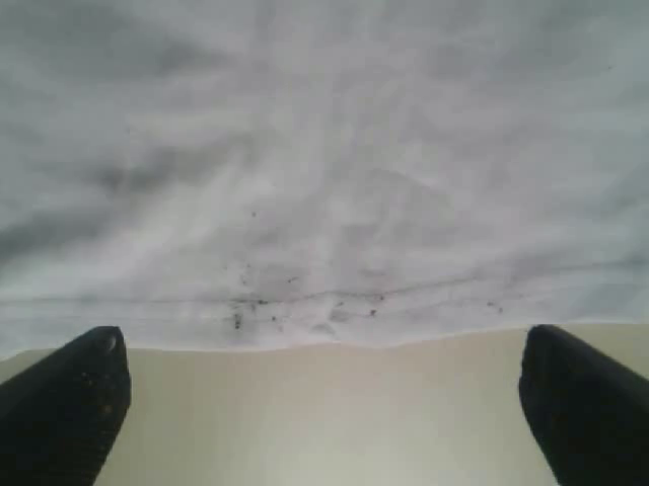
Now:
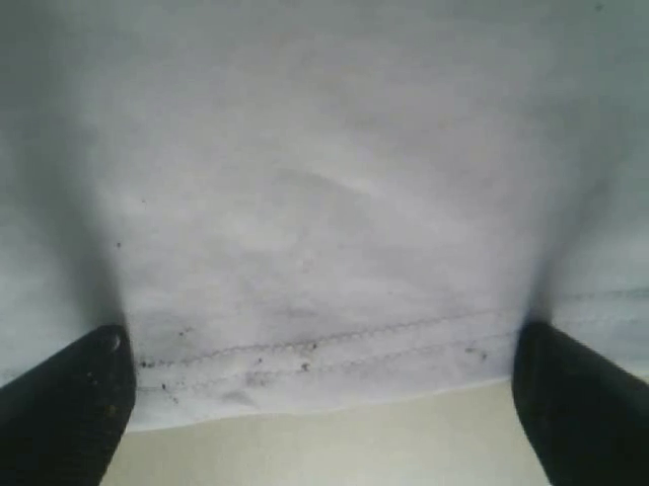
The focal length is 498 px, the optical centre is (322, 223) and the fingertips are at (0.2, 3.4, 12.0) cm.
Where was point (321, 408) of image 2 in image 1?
[382, 342]
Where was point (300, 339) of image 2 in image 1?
[372, 292]
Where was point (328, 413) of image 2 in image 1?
[386, 346]
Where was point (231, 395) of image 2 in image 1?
[319, 326]
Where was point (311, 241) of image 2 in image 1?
[390, 220]
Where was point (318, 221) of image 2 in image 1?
[396, 206]
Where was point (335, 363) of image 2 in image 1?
[394, 310]
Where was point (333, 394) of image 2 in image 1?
[391, 332]
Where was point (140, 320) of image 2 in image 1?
[261, 270]
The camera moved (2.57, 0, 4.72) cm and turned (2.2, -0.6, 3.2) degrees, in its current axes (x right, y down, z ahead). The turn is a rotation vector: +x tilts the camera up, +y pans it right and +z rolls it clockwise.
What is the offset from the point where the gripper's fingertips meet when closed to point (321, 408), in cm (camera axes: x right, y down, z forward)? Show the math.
Match in image 1: (382, 342)
Lens distortion: small
Without the rotation = (382, 342) rotated by (-2.2, 0.6, -3.2) degrees = (395, 359)
Shift in x = 395 - 321 = 74 px
Pixels from centre = 395 - 322 = 73 px
Depth = (focal length * move right - pixels from centre * move ahead) / shift = (498 * 2.57 - 73 * 4.72) / 74 = (1279.86 - 344.56) / 74 = 935.3 / 74 = 12.6 cm
Right of the camera = (x - centre x) * depth / focal length = (321 - 322) * 12.6 / 498 = 0.0 cm
Down from the camera = (y - centre y) * depth / focal length = (408 - 223) * 12.6 / 498 = 4.7 cm
From the fingertips = (right, down, depth) - fingertips = (0.0, 4.7, 12.6) - (0.2, 3.4, 12.0) = (-0.2, 1.3, 0.6) cm
Between the fingers? maybe
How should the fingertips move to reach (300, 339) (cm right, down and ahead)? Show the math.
Match in image 1: (372, 292)
Lens distortion: small
Without the rotation = (372, 292) rotated by (-2.2, 0.6, -3.2) degrees = (382, 309)
Shift in x = 382 - 300 = 82 px
Pixels from centre = 382 - 322 = 60 px
Depth = (focal length * move right - pixels from centre * move ahead) / shift = (498 * 2.57 - 60 * 4.72) / 82 = (1279.86 - 283.2) / 82 = 996.66 / 82 = 12.2 cm
Right of the camera = (x - centre x) * depth / focal length = (300 - 322) * 12.2 / 498 = -0.5 cm
Down from the camera = (y - centre y) * depth / focal length = (339 - 223) * 12.2 / 498 = 2.8 cm
From the fingertips = (right, down, depth) - fingertips = (-0.5, 2.8, 12.2) - (0.2, 3.4, 12.0) = (-0.7, -0.6, 0.2) cm
Between the fingers? yes
